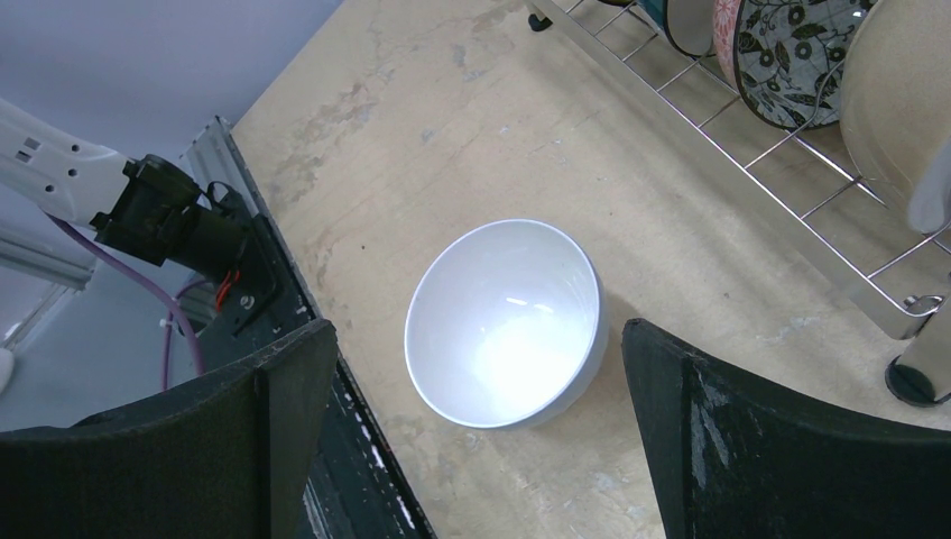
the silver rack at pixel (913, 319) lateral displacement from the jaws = right by 6 inches
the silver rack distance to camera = 7 inches
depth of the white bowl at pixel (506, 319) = 12 inches
